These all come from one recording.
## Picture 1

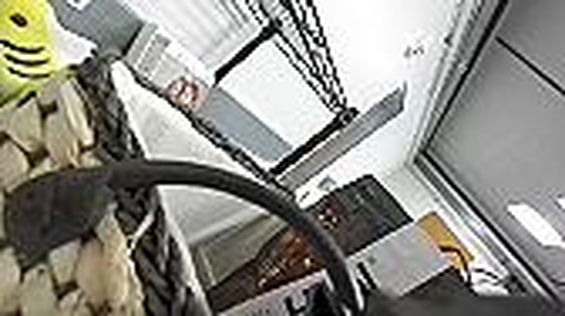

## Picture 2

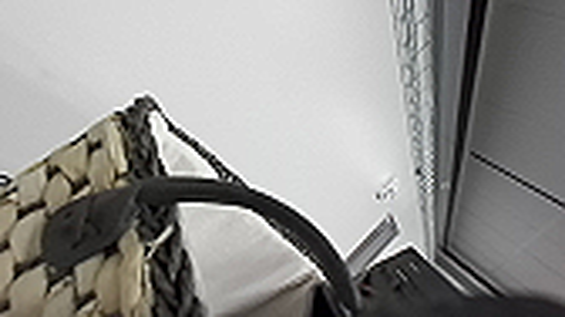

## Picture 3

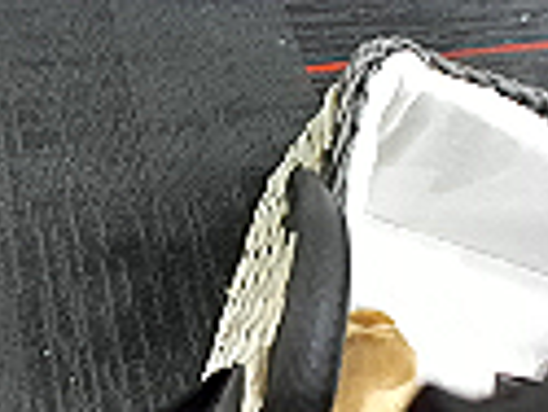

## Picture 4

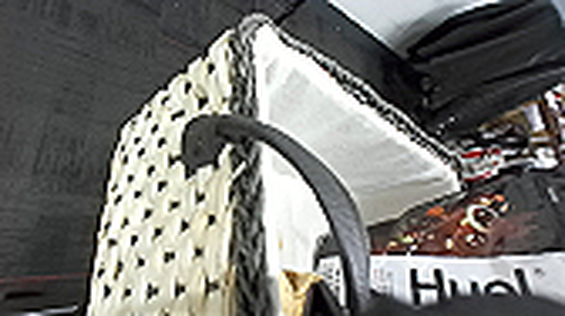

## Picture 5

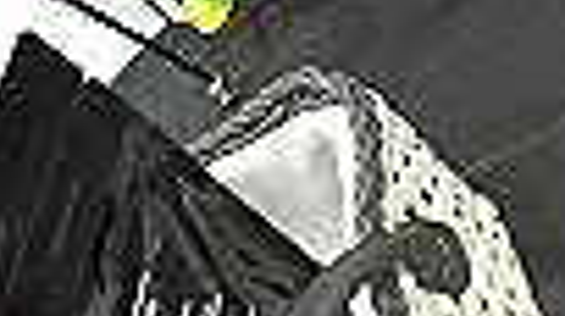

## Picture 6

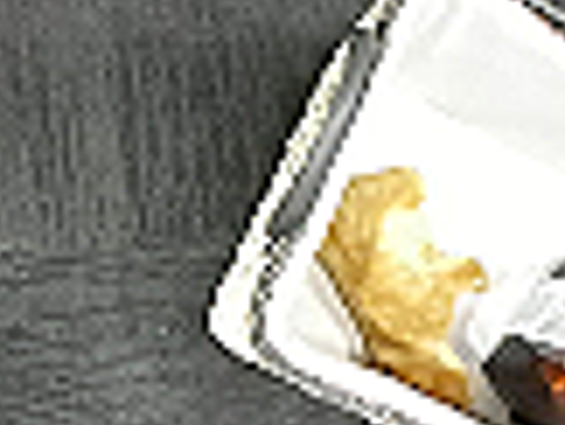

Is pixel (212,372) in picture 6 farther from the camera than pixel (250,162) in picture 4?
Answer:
Yes.
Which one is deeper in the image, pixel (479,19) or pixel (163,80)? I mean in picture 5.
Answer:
Pixel (163,80).
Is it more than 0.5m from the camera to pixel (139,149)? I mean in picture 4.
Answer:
No.
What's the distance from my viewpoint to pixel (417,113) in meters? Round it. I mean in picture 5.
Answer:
1.0m.
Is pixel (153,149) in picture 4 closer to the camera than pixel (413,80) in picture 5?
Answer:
Yes.
